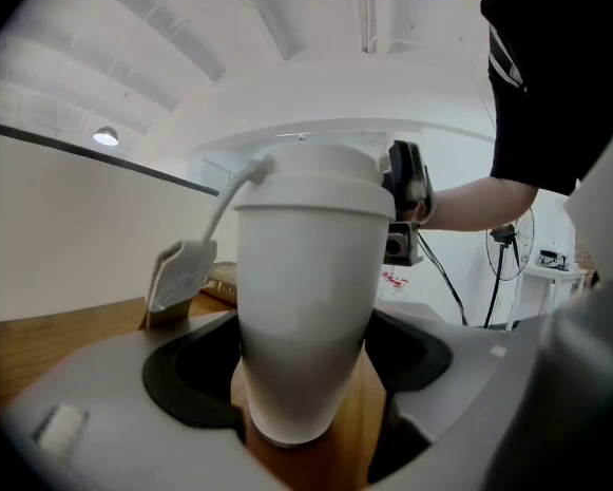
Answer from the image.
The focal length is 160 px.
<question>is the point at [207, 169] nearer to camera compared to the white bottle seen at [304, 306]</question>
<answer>nope</answer>
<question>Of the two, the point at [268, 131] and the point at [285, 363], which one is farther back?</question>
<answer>the point at [268, 131]</answer>
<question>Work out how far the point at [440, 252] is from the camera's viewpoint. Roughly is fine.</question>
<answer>approx. 1254 mm</answer>
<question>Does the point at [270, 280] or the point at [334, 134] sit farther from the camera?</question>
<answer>the point at [334, 134]</answer>
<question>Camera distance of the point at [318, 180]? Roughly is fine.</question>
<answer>approx. 46 mm</answer>
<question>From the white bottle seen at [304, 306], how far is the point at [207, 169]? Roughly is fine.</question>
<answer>approx. 4015 mm</answer>
